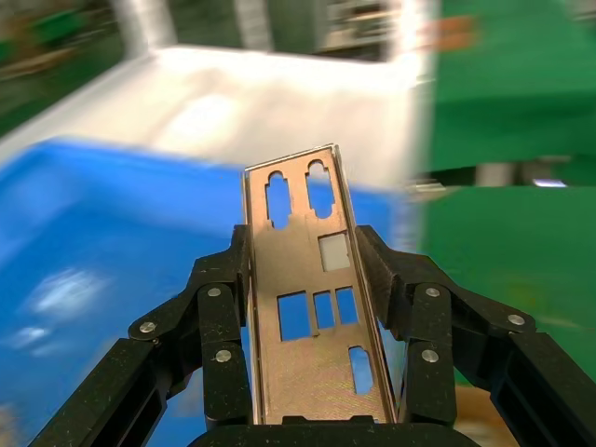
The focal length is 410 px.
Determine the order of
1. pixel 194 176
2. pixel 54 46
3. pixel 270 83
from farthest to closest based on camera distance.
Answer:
pixel 54 46, pixel 270 83, pixel 194 176

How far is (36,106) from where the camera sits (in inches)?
100.95

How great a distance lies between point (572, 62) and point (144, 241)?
133.1 centimetres

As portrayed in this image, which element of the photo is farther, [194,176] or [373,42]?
[373,42]

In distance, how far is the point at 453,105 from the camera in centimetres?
122.1

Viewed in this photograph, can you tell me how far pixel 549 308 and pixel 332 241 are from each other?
56.9 centimetres

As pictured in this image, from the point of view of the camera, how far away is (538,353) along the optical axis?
9.7 cm

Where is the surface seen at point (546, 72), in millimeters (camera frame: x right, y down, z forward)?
(705, -431, 1190)

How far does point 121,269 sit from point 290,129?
0.931ft

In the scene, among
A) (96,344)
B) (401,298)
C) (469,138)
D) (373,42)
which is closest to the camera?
(401,298)

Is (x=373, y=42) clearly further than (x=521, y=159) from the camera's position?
Yes

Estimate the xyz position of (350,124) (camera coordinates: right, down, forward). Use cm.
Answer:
(6.7, -12.9, 53.3)

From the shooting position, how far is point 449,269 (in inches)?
26.91

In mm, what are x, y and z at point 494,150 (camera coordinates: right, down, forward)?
(598, -224, 1273)

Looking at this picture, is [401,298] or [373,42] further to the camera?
[373,42]

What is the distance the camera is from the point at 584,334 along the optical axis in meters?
0.558

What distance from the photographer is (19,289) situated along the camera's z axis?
0.328 meters

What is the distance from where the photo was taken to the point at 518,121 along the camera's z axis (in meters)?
1.212

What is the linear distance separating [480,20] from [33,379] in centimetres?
183.6

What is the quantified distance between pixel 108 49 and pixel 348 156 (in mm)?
3536

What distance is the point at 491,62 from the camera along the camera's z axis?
129.7 cm

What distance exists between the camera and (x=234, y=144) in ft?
1.672

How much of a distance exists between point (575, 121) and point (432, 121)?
382mm
